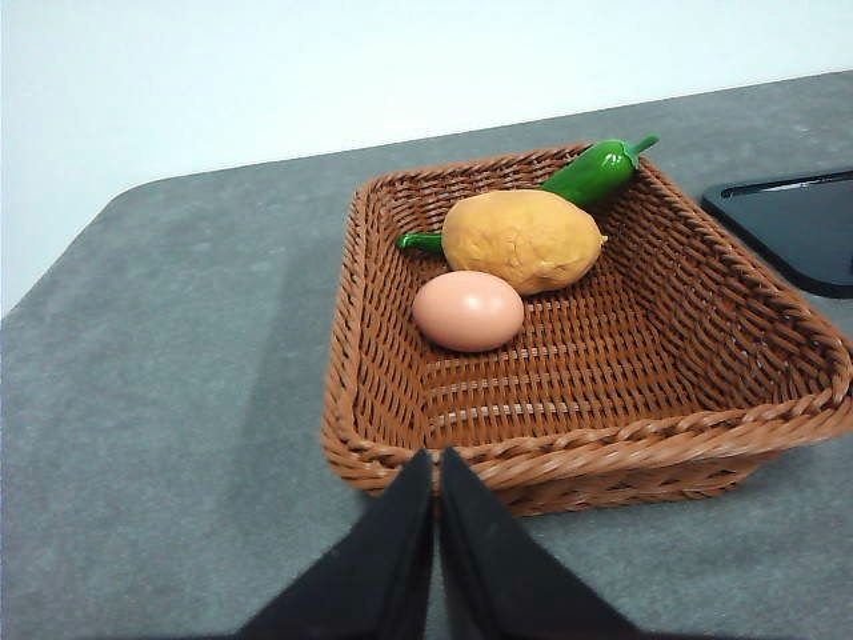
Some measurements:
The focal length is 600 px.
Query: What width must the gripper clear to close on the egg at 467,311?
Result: Somewhere near 2.3 in.
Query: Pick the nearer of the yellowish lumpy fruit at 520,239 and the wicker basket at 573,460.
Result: The wicker basket is nearer the lens.
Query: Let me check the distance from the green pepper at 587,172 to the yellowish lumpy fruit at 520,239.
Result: 3.3 in or so.
